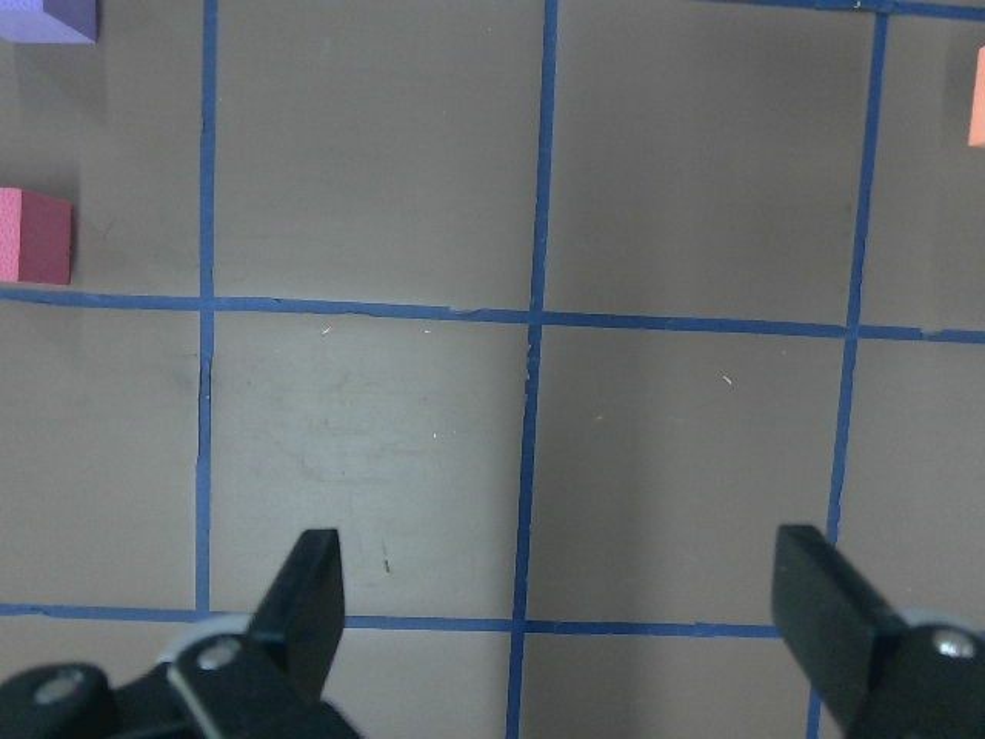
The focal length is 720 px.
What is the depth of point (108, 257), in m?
0.519
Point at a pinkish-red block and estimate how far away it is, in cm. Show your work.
Location: (36, 222)
Edge pixels: (36, 193), (36, 282)
Span in the image = 282 - 193 = 89 px
Actual span ≈ 6.1 cm
Distance from the camera = focal length × actual span / span in the image = 720 × 6.1 / 89 = 49.3 cm
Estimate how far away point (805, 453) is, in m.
0.552
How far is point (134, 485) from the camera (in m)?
0.535
